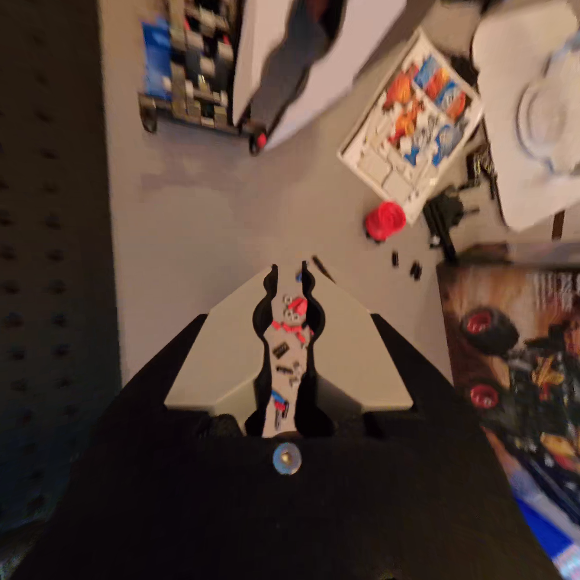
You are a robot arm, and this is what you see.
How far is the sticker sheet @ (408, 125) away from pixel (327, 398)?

The distance is about 28.2 cm.

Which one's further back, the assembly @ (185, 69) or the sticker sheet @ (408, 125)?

the sticker sheet

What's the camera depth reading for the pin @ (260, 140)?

Its depth is about 15.3 cm.

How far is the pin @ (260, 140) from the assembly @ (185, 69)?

Around 5.8 cm, point to point.

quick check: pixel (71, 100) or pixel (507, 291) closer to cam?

That would be pixel (71, 100).

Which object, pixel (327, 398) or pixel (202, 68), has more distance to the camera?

That's pixel (202, 68).

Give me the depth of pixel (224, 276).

That's 21.0 cm.

